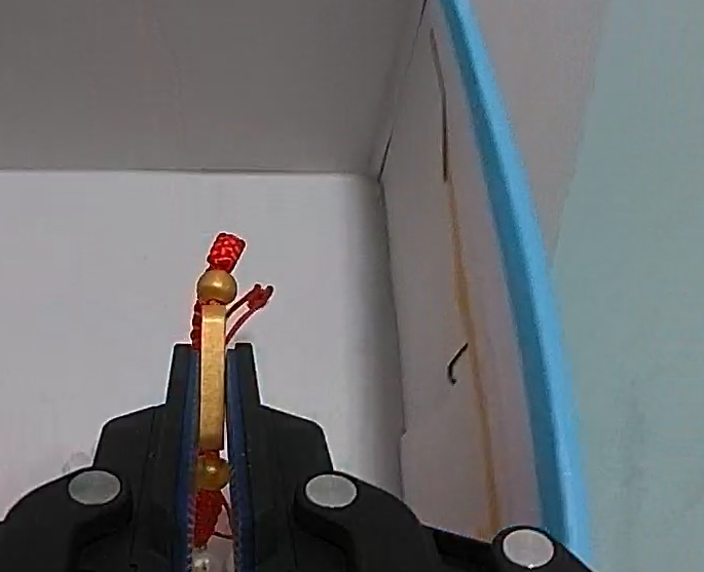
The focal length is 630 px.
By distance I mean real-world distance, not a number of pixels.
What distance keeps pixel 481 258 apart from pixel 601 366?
0.13 meters

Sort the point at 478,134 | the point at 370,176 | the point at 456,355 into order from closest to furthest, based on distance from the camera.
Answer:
the point at 478,134, the point at 456,355, the point at 370,176

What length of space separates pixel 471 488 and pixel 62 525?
0.11 metres

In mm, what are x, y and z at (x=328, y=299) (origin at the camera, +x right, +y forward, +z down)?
(-9, 244, 5)

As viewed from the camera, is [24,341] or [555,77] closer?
[24,341]

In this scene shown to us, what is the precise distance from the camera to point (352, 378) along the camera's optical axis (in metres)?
0.23

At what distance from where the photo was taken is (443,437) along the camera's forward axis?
0.582 feet

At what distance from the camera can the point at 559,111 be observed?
31.7cm

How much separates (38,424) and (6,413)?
0.01 m

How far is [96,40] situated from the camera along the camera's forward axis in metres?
0.19

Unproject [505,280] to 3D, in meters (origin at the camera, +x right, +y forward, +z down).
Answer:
(0.033, 0.134, -0.001)

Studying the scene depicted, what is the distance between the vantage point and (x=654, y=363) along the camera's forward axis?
253 mm

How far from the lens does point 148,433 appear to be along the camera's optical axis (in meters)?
0.09

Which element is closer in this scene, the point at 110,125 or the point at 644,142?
the point at 110,125

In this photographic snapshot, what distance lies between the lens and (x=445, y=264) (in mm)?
178

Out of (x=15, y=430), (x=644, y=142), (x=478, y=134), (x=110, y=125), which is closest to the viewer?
(x=478, y=134)

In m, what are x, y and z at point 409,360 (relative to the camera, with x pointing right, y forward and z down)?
(0.020, 0.219, 0.026)

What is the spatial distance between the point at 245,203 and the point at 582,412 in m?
0.16

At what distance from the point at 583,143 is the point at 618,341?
109mm

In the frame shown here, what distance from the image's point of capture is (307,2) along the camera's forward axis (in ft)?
0.62

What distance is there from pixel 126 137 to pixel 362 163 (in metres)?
0.10

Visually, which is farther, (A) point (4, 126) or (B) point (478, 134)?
(A) point (4, 126)

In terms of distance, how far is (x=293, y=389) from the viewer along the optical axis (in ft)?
0.74
